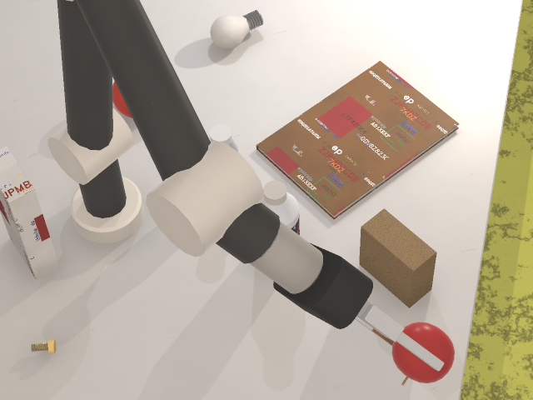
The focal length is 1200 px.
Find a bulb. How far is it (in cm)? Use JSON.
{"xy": [234, 28], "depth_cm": 181.2}
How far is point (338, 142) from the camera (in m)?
1.721
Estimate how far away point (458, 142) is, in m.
1.727
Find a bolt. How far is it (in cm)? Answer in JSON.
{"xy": [45, 347], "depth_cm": 153.8}
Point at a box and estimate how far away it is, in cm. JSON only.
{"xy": [25, 217], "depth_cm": 150.8}
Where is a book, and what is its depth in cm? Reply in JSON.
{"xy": [356, 138], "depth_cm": 172.4}
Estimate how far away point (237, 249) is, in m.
1.124
